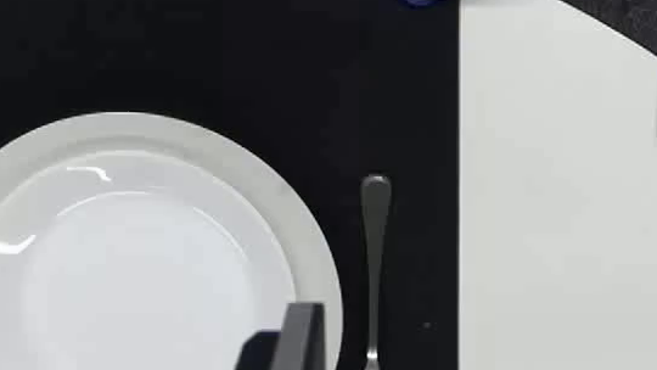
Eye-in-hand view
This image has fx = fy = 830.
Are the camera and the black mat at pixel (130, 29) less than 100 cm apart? Yes
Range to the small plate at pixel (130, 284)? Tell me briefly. Somewhere near 50.8 cm.
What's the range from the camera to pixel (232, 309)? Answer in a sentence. It's roughly 50.7 cm from the lens.
